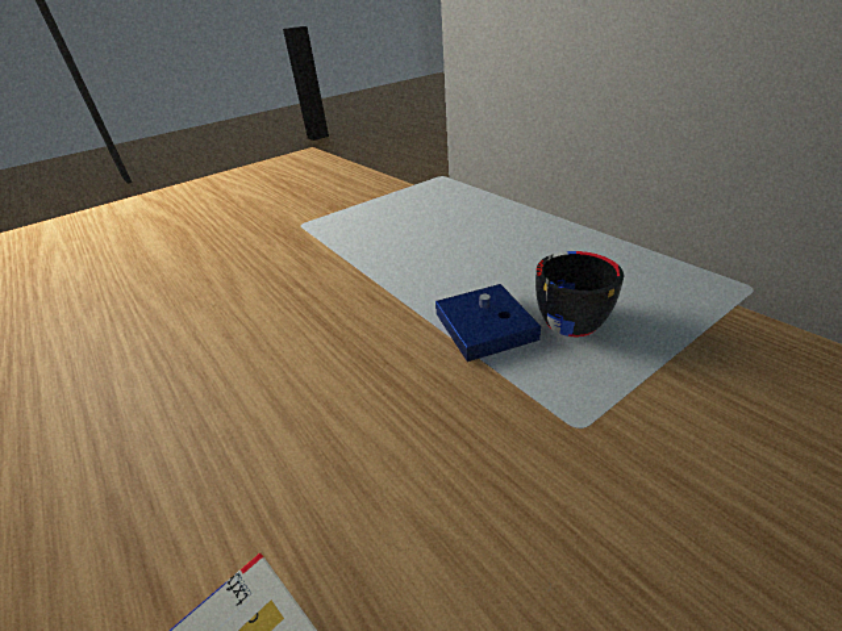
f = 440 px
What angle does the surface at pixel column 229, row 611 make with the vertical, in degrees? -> 90°
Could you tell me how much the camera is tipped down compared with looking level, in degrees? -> 36°
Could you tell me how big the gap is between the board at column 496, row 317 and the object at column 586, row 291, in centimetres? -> 0.8 centimetres
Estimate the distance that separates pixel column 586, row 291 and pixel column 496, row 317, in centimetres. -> 6.9 centimetres
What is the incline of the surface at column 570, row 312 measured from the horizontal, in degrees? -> 83°
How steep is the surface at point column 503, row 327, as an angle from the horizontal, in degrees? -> 1°
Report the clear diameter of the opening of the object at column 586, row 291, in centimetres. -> 5.2 centimetres
